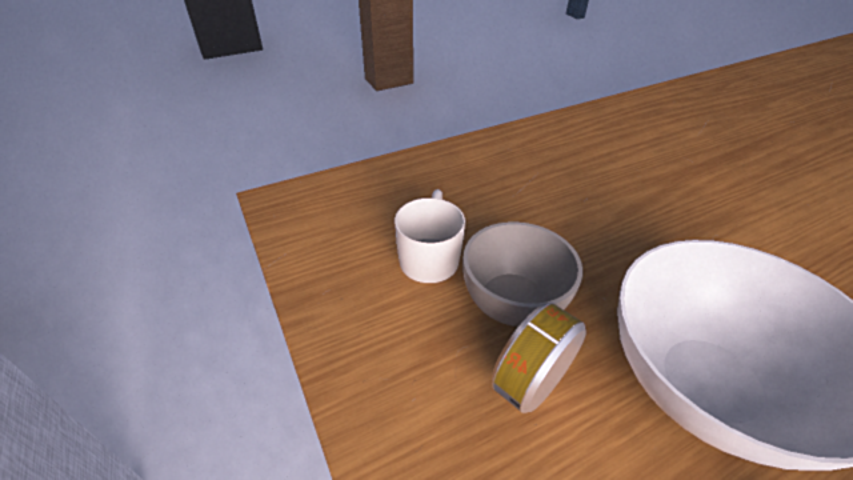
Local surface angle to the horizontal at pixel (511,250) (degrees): 68°
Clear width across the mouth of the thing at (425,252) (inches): 2.7 in
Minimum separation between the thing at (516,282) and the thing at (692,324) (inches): 1.3 in
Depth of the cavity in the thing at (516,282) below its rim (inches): 2.1 in
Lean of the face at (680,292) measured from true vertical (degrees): 39°
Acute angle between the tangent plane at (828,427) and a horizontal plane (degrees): 49°
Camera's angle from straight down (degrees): 47°
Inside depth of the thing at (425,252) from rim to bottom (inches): 2.2 in
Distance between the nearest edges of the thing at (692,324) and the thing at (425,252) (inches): 6.0 in
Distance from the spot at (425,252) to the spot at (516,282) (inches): 4.1 in
